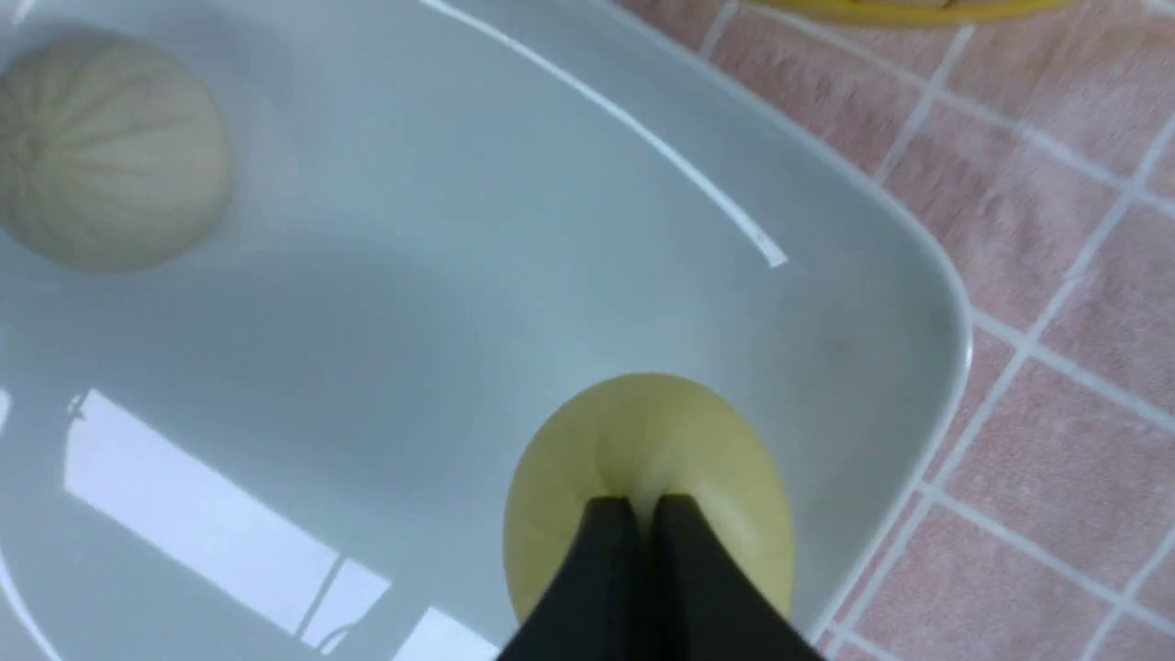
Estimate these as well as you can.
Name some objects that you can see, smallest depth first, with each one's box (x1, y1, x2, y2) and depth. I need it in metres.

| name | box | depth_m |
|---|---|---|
| beige round object | [504, 374, 795, 622] | 0.126 |
| beige round object | [0, 34, 232, 273] | 0.170 |
| white plastic tray | [0, 0, 970, 661] | 0.209 |

